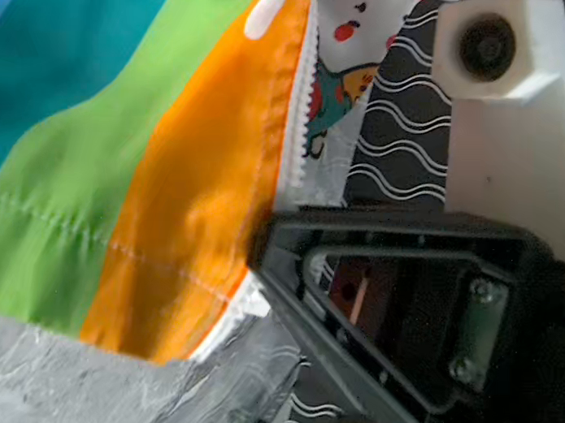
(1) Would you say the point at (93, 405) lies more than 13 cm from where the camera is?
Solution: yes
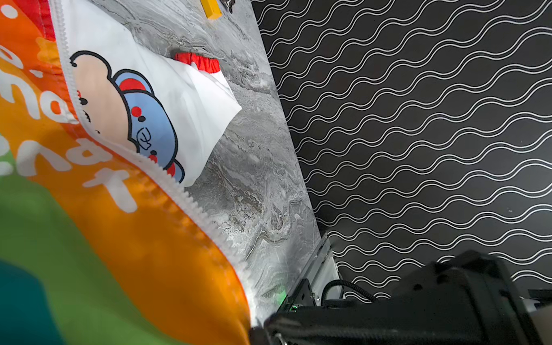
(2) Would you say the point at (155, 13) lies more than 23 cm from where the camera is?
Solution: yes
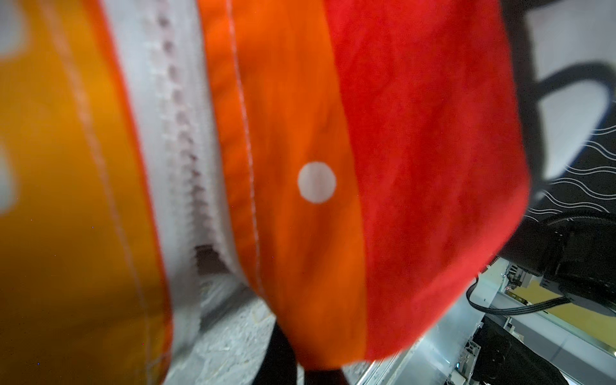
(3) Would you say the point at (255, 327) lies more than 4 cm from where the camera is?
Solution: yes
